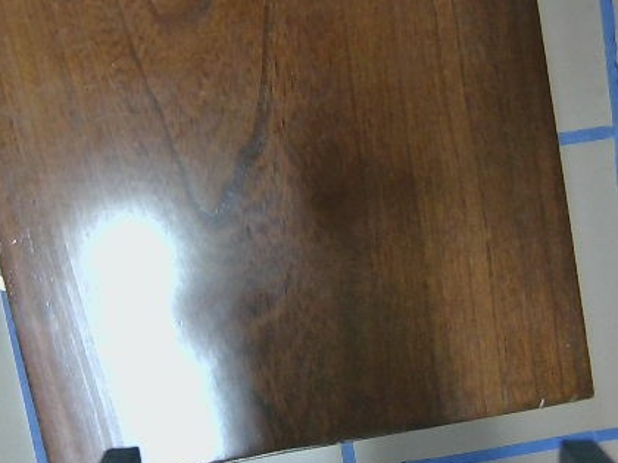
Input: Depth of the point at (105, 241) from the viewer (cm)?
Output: 30.9
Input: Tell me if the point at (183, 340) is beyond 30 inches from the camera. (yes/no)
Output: no
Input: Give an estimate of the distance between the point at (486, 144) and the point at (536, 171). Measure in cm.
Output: 2.6
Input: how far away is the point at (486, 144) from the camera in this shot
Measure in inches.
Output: 12.1
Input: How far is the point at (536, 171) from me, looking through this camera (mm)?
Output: 310
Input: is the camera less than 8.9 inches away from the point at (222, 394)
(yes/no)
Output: no
